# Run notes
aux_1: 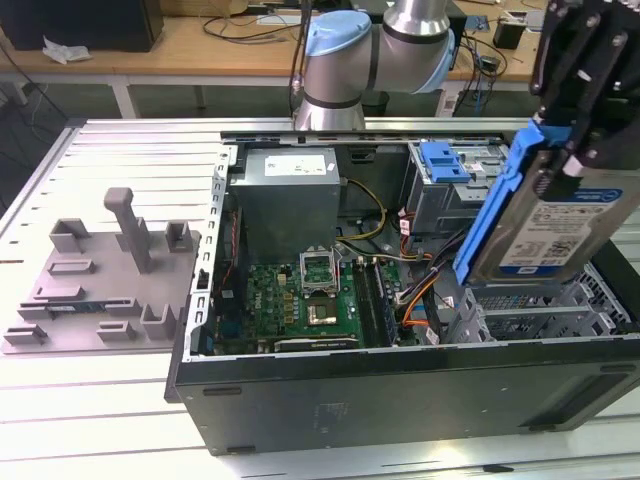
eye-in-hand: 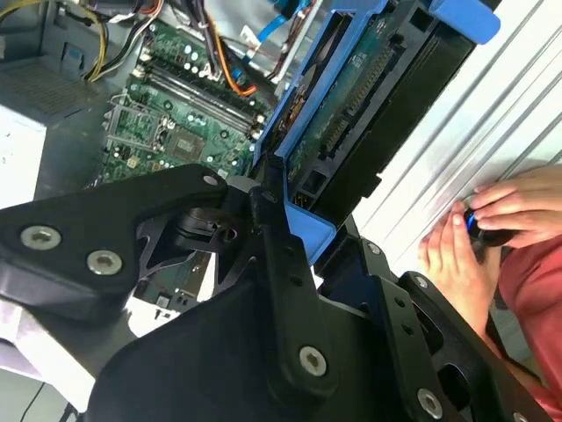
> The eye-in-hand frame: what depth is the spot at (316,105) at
13.7cm.
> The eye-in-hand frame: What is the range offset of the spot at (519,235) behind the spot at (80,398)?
38.8cm.
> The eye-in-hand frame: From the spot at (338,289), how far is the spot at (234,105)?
33.2cm.
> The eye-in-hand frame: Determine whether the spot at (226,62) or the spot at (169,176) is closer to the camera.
The spot at (169,176).
